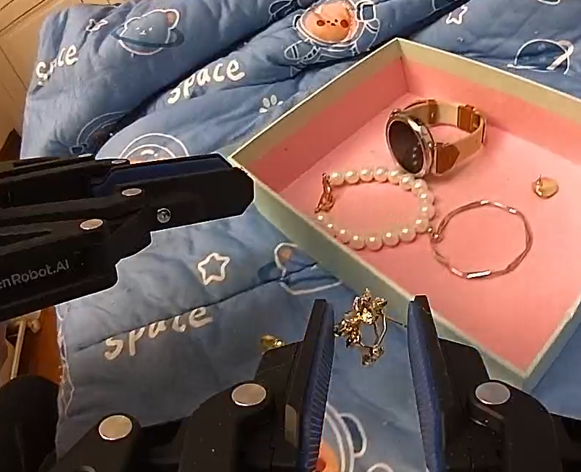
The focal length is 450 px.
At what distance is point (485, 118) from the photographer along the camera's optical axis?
10.45 inches

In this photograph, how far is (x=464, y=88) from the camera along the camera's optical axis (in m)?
0.264

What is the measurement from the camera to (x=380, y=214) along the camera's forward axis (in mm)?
256

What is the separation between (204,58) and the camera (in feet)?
1.199

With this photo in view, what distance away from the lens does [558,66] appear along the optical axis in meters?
0.276

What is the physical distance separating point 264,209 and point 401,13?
198mm

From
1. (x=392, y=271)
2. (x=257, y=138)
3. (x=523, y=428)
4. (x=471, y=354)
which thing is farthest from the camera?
(x=257, y=138)

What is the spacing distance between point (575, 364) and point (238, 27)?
1.153 ft

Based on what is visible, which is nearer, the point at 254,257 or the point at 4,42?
the point at 254,257

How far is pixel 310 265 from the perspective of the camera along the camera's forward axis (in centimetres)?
25.2

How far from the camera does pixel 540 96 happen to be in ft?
0.705

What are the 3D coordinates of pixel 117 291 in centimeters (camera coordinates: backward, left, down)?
(-27.8, 11.6, 3.8)

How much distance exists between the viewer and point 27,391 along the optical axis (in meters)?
0.352

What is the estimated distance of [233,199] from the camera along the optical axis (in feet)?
0.550

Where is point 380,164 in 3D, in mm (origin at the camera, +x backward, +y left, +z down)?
(-280, -58, -46)

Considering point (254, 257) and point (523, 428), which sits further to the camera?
point (254, 257)

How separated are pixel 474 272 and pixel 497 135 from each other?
105 mm

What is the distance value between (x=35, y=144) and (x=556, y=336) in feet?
1.424

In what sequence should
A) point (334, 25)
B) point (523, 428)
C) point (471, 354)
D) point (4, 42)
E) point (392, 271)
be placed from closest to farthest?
point (523, 428)
point (471, 354)
point (392, 271)
point (334, 25)
point (4, 42)

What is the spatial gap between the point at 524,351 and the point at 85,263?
0.180 meters

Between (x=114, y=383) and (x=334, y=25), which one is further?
(x=334, y=25)

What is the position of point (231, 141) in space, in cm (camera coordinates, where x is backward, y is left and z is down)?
(-33.6, 4.6, -7.1)

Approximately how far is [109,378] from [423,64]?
28.6 cm
